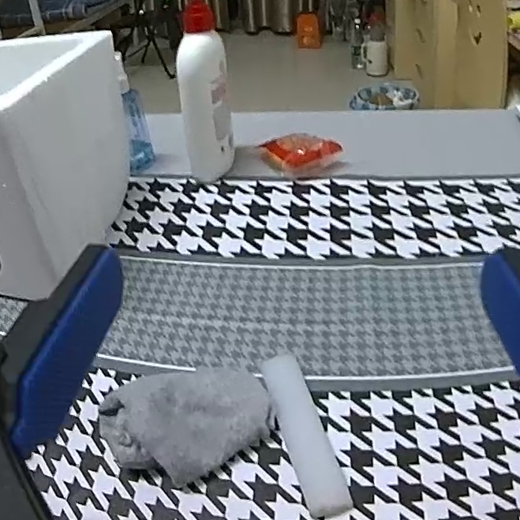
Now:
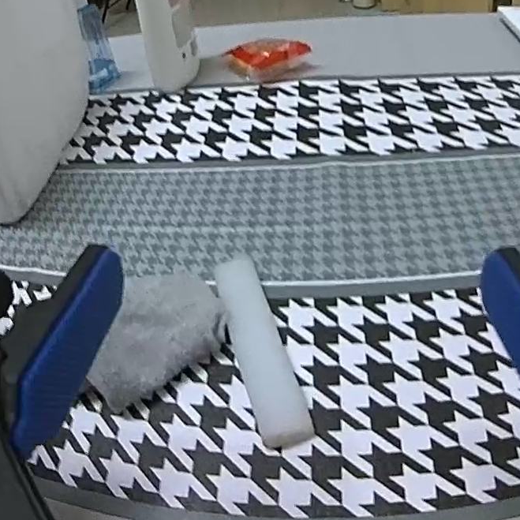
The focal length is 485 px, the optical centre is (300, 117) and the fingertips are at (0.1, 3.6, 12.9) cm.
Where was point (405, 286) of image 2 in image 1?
[429, 383]
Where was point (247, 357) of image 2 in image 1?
[292, 440]
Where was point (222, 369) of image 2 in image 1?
[271, 452]
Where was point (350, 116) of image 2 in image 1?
[379, 218]
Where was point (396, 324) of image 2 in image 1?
[421, 415]
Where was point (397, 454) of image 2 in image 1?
out of view
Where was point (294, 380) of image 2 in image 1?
[334, 461]
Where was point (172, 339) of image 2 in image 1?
[230, 428]
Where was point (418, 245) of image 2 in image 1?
[440, 346]
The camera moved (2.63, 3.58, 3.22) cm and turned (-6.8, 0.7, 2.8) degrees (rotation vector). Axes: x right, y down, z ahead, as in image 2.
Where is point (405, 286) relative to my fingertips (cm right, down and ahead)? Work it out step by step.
Match in image 1: (429, 383)
Lens distortion: too large to triangulate
Depth: about 23.8 cm
Right of the camera: about 5.5 cm
Down from the camera: about 8.8 cm
Offset = (right, down, depth) - fingertips = (5.5, 8.8, 23.8) - (0.1, 3.6, 12.9) = (5.4, 5.2, 10.9) cm
Between the fingers? no
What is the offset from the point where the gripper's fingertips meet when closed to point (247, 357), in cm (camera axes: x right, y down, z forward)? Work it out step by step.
Match in image 1: (292, 440)
Lens distortion: too large to triangulate
Depth: about 20.0 cm
Right of the camera: about -2.4 cm
Down from the camera: about 10.9 cm
Offset = (right, down, depth) - fingertips = (-2.4, 10.9, 20.0) - (0.1, 3.6, 12.9) = (-2.5, 7.3, 7.1) cm
Between the fingers? no
